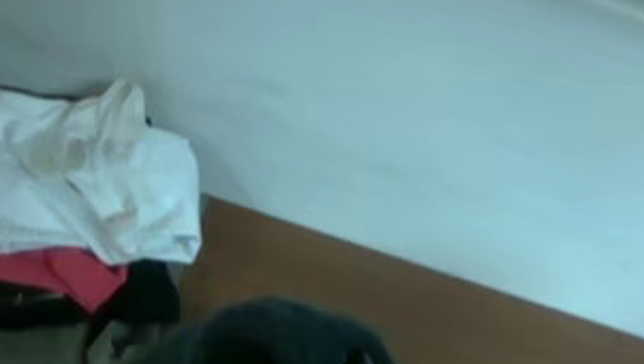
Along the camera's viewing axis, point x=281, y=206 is 811 mm out.
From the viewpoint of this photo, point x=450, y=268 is 835 mm away.
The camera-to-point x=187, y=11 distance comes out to 670 mm.
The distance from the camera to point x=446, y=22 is 640 mm.
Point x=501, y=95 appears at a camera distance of 680 mm.
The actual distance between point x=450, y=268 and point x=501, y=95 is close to 244 mm.
